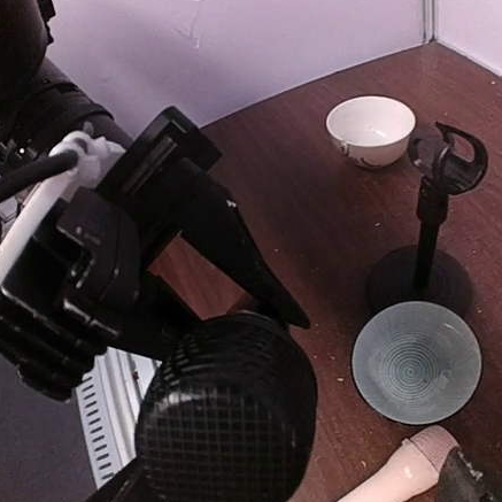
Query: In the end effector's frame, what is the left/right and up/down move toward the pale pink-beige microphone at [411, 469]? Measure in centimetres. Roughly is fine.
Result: right by 9 / down by 17
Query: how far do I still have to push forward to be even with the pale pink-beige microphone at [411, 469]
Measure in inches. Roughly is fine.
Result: 5
